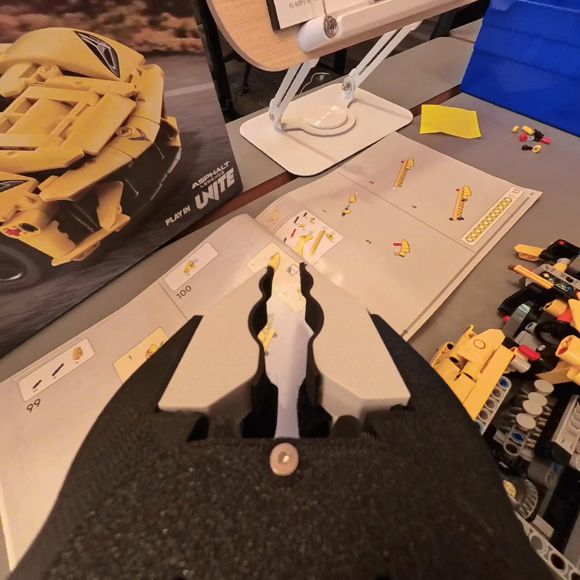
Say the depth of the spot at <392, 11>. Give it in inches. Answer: 7.8 inches.
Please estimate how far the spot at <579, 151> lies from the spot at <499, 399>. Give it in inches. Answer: 15.1 inches.
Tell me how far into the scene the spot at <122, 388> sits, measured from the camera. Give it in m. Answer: 0.068 meters.
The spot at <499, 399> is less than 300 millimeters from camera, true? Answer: Yes.
